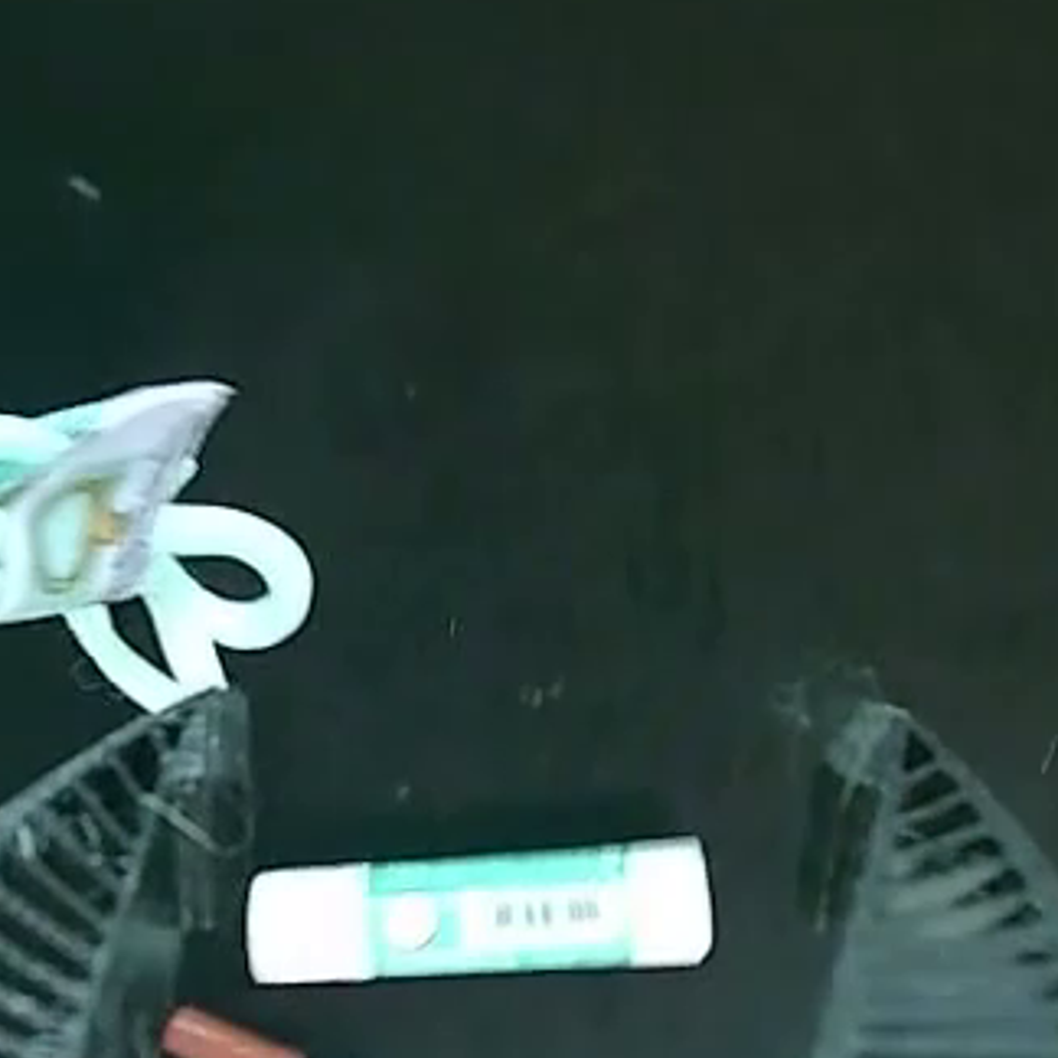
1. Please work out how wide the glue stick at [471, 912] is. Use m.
About 0.021 metres, judging by the image.
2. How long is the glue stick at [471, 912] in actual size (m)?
My estimate is 0.086 metres.
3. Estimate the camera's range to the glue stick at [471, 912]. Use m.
About 0.272 metres from the camera.
